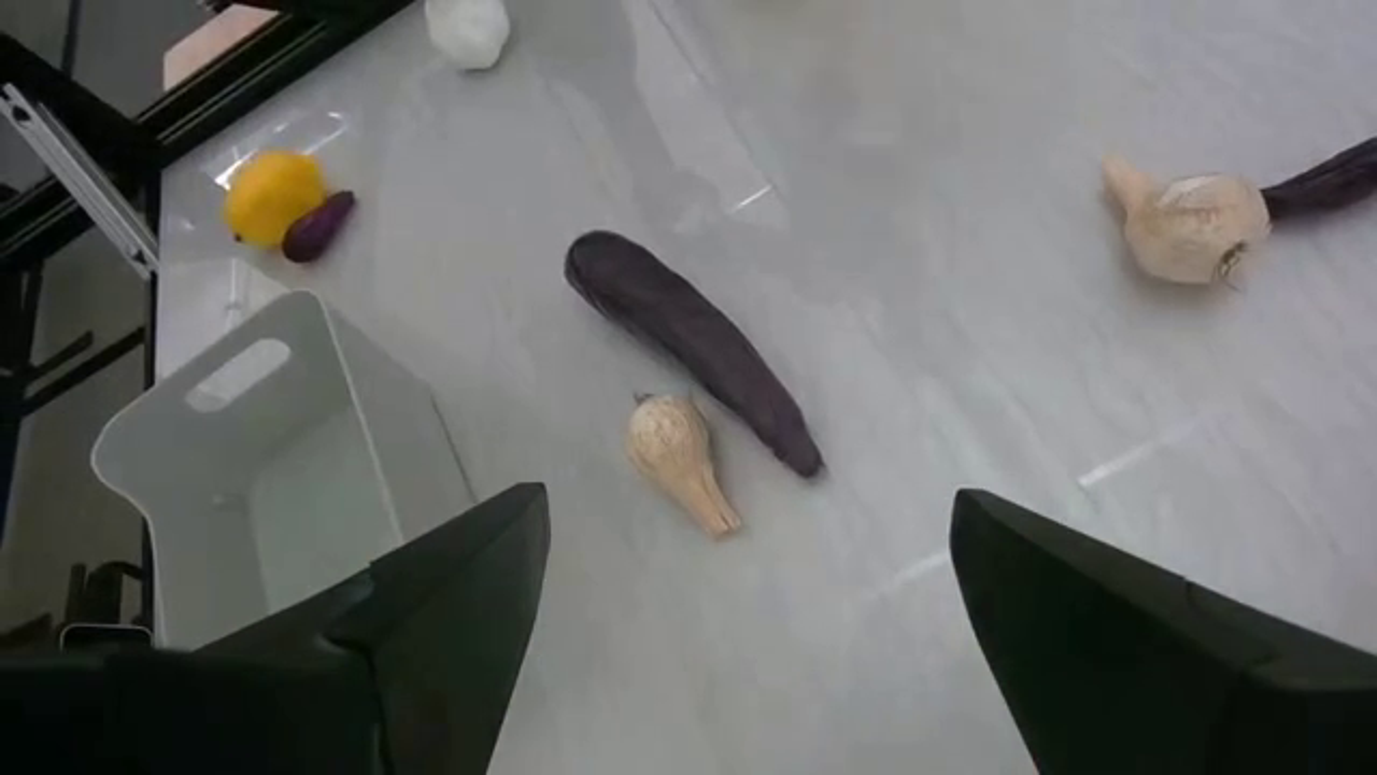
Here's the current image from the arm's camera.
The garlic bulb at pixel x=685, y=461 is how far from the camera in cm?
The depth is 29.0 cm.

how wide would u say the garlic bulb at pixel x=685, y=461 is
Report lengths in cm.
2.8 cm

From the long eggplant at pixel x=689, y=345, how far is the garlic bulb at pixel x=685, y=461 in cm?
They're about 5.3 cm apart.

